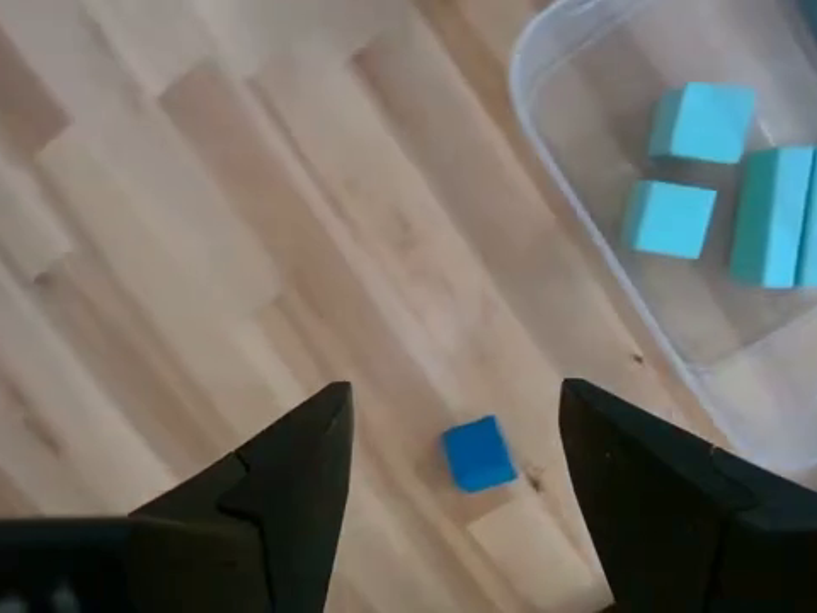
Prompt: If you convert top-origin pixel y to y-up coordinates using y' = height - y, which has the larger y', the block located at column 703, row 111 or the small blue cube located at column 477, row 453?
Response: the block

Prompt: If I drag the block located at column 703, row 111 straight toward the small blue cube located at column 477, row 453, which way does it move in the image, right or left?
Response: left

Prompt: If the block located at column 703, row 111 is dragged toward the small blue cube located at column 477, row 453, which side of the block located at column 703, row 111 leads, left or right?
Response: left

